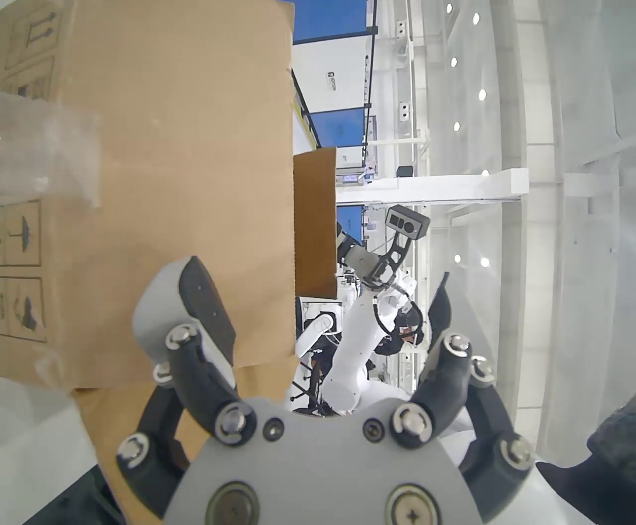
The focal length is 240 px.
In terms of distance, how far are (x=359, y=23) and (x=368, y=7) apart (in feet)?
0.519

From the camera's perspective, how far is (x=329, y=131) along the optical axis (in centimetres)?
444.8

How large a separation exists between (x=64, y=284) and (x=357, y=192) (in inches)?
225.51

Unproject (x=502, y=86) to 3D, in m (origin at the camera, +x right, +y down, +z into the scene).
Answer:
(3.584, -3.555, 4.428)

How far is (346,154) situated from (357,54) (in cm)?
268.1

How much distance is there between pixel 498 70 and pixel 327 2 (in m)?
4.511

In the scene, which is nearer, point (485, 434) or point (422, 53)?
point (485, 434)

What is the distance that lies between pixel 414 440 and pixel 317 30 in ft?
10.862

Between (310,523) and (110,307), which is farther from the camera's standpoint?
(110,307)

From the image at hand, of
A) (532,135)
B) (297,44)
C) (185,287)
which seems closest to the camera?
(185,287)

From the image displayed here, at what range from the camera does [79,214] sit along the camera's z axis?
0.110 metres

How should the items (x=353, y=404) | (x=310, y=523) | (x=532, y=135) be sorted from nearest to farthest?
(x=310, y=523)
(x=353, y=404)
(x=532, y=135)

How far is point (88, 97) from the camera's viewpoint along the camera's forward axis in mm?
108

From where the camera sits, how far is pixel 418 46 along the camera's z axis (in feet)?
17.388

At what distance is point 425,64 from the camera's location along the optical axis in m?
5.406

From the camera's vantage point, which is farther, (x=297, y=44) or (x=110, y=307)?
(x=297, y=44)

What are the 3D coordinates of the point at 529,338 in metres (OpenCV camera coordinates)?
(4.079, 1.499, 4.490)

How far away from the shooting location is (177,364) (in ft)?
0.227

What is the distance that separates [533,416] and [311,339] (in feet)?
18.781

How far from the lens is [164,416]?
0.073 metres

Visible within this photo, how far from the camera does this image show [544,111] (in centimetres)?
398.6

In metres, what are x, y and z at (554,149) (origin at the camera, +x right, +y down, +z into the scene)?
(4.289, -2.113, 4.064)

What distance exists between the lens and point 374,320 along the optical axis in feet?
1.518
